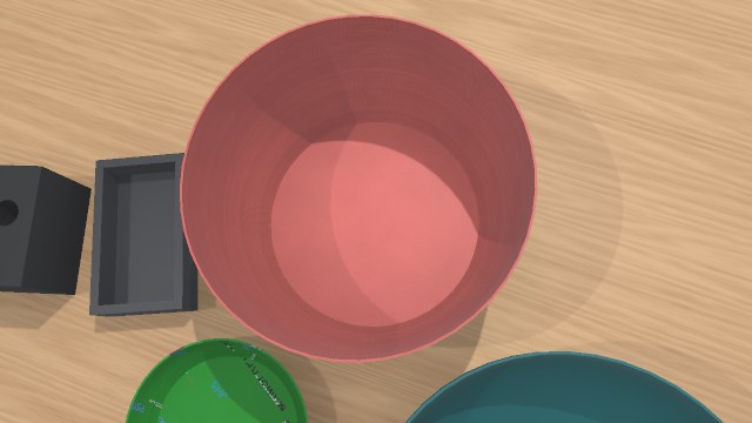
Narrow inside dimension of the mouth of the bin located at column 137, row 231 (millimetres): 43
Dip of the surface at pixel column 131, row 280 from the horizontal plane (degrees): 0
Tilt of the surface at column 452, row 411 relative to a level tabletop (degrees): 52
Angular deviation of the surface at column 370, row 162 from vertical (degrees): 90
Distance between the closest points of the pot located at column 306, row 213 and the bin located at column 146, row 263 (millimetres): 37
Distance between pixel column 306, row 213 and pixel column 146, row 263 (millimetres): 99
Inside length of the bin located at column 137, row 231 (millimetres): 80
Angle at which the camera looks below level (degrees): 77
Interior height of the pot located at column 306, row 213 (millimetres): 93
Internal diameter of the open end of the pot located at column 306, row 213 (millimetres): 151
